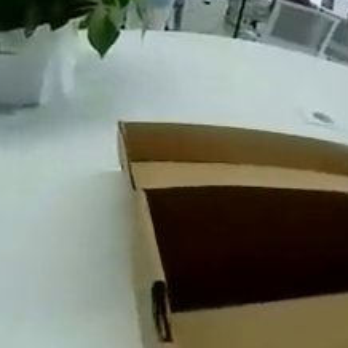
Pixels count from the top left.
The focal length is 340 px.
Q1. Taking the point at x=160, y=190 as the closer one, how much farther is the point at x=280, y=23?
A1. 190.9 cm

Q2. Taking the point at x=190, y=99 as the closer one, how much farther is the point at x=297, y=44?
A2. 159.2 cm

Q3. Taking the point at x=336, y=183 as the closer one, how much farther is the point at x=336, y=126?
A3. 19.9 cm

